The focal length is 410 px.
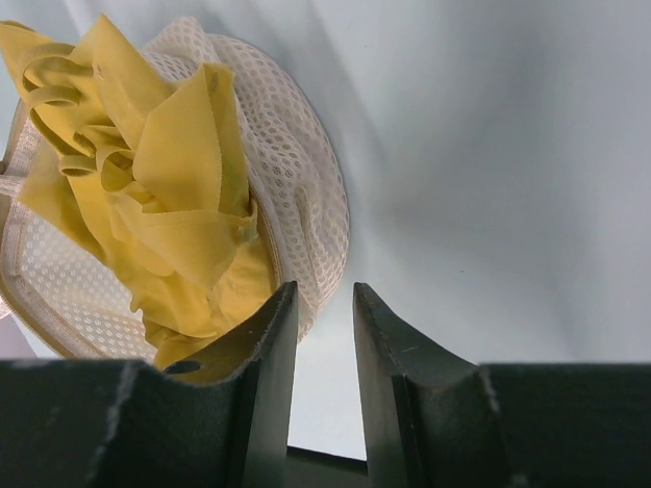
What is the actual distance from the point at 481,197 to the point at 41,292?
21.7cm

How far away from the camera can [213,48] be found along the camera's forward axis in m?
0.162

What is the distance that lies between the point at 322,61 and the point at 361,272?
0.098 m

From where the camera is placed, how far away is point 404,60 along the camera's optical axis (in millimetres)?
148

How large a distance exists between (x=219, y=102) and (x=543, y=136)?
106 millimetres

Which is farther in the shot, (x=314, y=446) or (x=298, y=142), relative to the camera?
(x=314, y=446)

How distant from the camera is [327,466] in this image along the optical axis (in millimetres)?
300

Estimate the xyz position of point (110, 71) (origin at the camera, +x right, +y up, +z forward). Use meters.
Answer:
(-0.074, 0.059, 0.138)

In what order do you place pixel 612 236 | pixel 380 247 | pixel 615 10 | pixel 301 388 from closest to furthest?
pixel 615 10 < pixel 612 236 < pixel 380 247 < pixel 301 388

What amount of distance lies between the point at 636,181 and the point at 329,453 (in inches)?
10.15

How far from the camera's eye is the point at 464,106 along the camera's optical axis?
0.144 metres

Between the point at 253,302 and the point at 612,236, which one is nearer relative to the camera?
the point at 612,236

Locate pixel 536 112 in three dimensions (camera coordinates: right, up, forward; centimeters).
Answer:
(6.9, 4.3, 13.2)

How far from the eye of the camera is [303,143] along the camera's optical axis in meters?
0.169

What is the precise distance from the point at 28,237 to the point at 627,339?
0.883 ft

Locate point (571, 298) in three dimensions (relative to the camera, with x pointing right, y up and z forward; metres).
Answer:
(0.092, -0.020, 0.152)

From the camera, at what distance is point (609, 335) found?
0.150 m

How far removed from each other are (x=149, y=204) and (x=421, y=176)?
0.337 ft

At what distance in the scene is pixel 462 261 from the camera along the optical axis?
6.70 inches

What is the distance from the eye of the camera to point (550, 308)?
15.8 centimetres

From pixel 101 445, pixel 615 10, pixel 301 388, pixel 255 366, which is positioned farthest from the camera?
pixel 301 388

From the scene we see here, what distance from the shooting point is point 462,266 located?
17.1 centimetres
